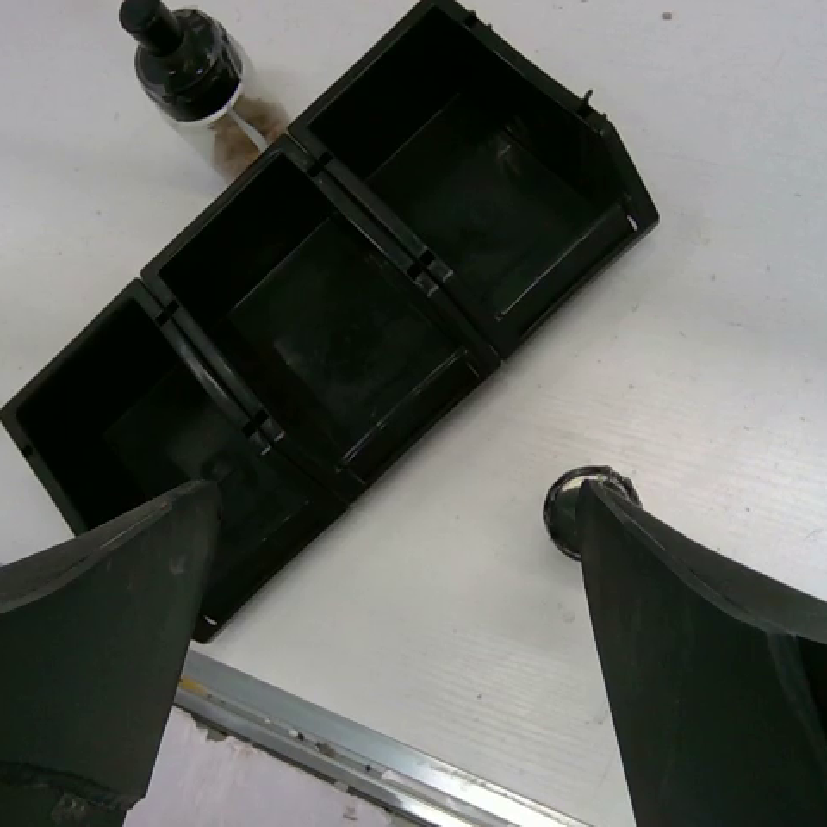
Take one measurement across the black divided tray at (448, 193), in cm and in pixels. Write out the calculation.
Real size ≈ 18.1 cm
Edge pixels: (221, 196), (432, 423)
Size in pixels = √((432 − 221)² + (423 − 196)²) = 310 px
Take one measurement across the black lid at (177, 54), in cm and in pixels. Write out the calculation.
Real size ≈ 5.4 cm
Edge pixels: (137, 68), (228, 38)
Size in pixels = √((228 − 137)² + (68 − 38)²) = 96 px
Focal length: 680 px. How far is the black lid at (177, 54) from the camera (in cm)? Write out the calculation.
Depth = focal length × real size ÷ size in pixels = 680 × 5.4 ÷ 96 = 38.3 cm
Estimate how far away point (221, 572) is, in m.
0.397
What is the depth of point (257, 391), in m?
0.374
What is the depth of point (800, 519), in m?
0.360
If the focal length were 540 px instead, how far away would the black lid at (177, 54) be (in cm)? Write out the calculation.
Depth = focal length × real size ÷ size in pixels = 540 × 5.4 ÷ 96 = 30.4 cm
